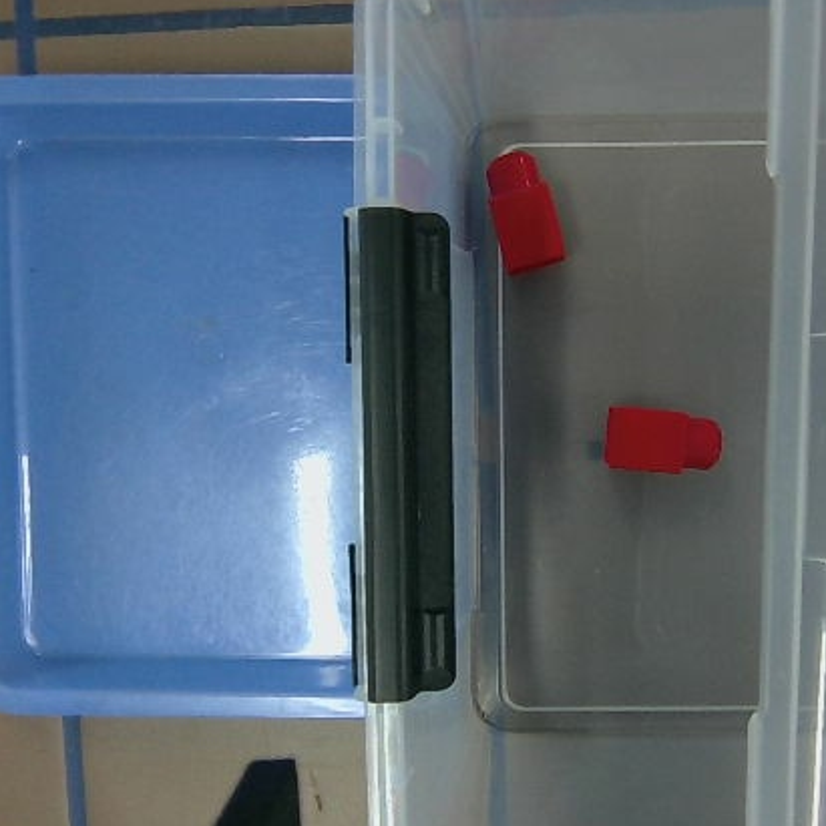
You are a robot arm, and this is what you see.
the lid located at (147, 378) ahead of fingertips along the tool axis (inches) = 14
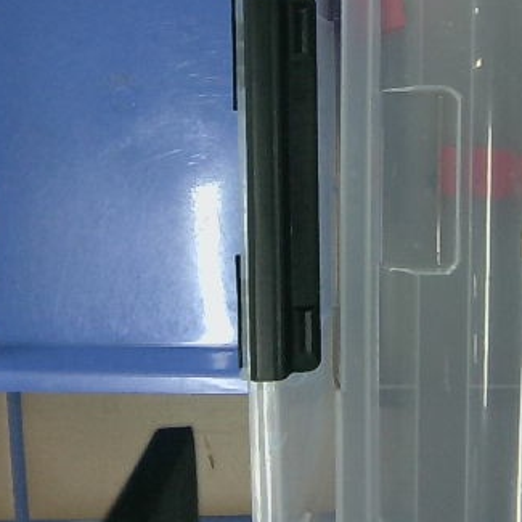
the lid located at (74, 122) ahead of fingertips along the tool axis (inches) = 14
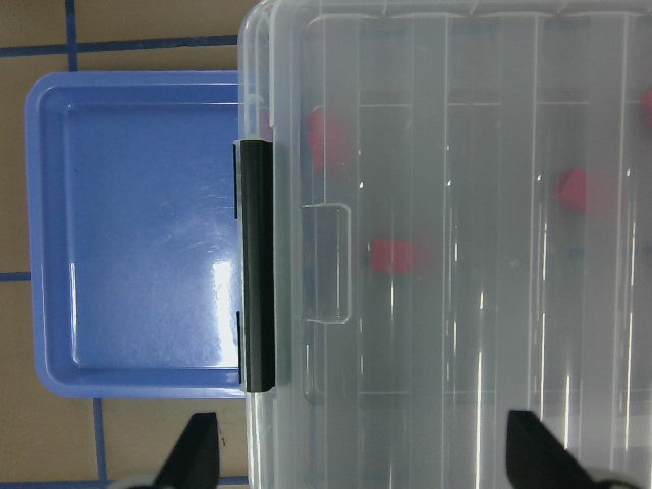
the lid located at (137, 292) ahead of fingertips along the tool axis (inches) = 14
